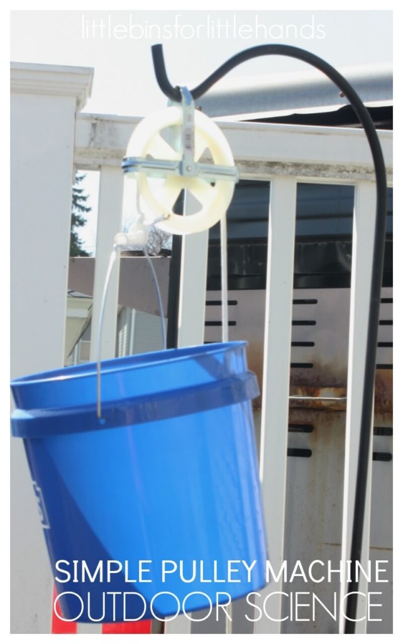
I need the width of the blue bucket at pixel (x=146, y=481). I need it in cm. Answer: 28
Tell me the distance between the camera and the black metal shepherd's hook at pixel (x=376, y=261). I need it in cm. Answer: 137
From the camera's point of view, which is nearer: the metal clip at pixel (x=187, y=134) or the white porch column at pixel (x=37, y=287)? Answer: metal clip
